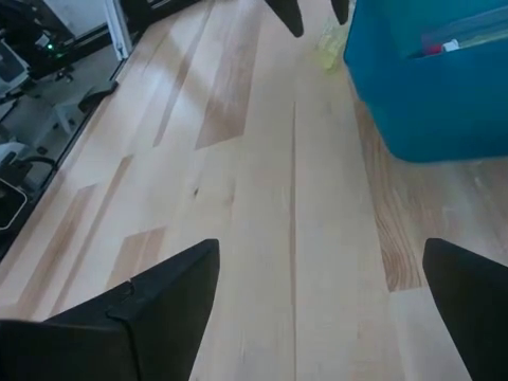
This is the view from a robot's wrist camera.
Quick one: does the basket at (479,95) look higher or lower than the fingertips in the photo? Higher
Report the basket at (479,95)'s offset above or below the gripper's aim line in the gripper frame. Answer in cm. Up 4.3 centimeters
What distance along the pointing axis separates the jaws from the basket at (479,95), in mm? 53 millimeters
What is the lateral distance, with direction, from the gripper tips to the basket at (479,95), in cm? Right 6.9 centimeters
